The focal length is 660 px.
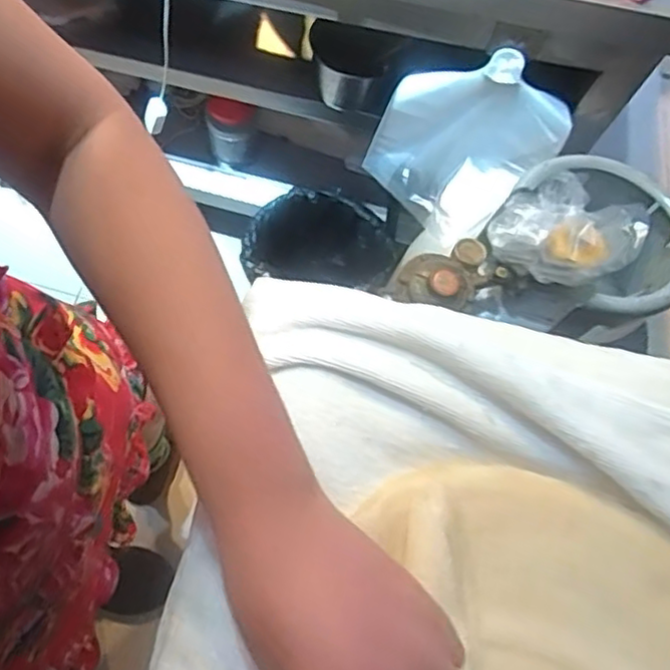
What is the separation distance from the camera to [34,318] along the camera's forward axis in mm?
426

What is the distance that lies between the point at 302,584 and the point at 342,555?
23 mm

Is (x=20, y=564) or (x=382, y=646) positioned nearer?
(x=382, y=646)

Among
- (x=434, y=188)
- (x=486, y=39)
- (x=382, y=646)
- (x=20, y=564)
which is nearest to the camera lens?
(x=382, y=646)

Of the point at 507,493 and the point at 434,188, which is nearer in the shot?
the point at 507,493

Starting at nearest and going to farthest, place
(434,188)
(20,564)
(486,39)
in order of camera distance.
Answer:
(20,564), (486,39), (434,188)

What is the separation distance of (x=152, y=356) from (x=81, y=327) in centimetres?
34.1

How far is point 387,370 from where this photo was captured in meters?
0.403

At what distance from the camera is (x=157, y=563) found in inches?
46.42

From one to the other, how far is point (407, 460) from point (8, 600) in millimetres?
247

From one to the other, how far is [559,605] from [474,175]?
2.043 feet

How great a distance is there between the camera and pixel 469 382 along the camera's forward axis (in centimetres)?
40.6

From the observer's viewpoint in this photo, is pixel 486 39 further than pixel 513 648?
Yes

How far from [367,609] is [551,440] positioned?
0.161m

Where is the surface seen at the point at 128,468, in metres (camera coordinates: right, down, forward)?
(-0.214, 0.134, 0.681)

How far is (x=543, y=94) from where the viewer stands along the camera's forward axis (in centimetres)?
85.1

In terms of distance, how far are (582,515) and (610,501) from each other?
0.018 meters

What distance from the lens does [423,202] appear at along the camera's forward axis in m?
0.954

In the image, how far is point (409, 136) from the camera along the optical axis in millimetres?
936

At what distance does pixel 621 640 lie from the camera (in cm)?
39.4

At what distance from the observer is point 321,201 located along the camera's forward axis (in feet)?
3.843

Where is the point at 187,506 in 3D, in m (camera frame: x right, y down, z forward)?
(-0.275, 0.300, 1.230)

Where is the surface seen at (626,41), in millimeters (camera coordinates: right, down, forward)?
(319, -332, 763)
